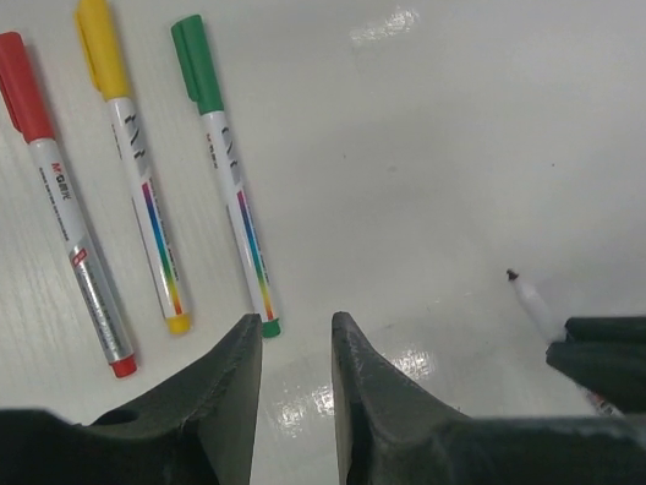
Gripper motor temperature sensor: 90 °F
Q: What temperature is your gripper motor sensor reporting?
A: 90 °F
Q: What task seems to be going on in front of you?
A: Markers on a pale surface seem to be being picked up or handled by grippers.
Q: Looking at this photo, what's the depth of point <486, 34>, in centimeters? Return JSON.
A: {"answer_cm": 23.6}
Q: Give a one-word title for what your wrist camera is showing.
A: Markers
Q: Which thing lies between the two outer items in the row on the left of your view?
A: The yellow-capped marker
